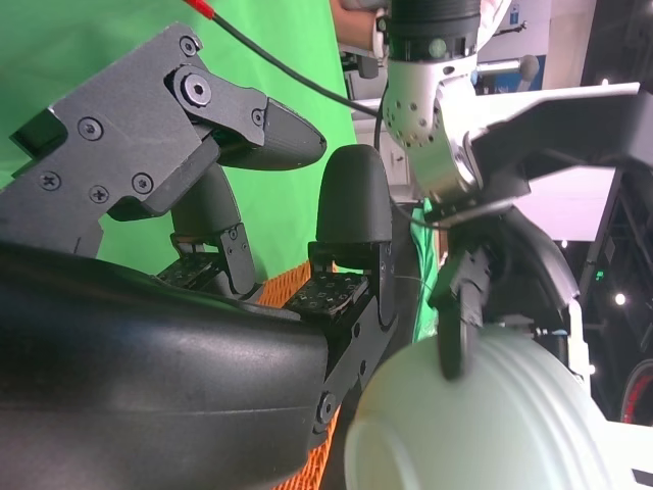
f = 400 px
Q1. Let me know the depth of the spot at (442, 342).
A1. 25.0cm.

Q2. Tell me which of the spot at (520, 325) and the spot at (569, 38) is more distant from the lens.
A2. The spot at (569, 38).

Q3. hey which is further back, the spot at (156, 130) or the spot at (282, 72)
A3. The spot at (282, 72).

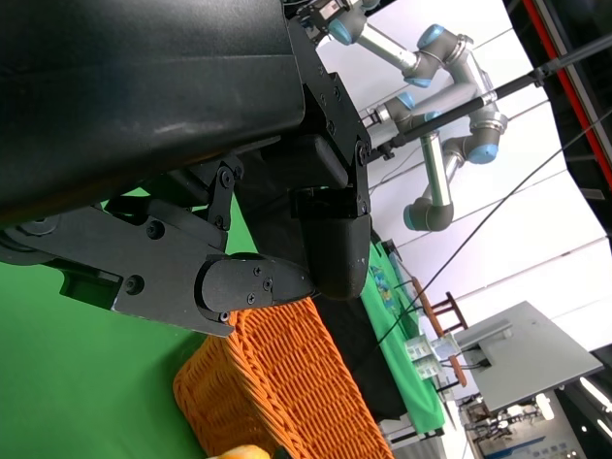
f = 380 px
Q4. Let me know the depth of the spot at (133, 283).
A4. 10.5cm.

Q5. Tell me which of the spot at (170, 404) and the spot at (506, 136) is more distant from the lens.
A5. The spot at (506, 136).

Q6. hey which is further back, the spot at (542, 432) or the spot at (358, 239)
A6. The spot at (542, 432).

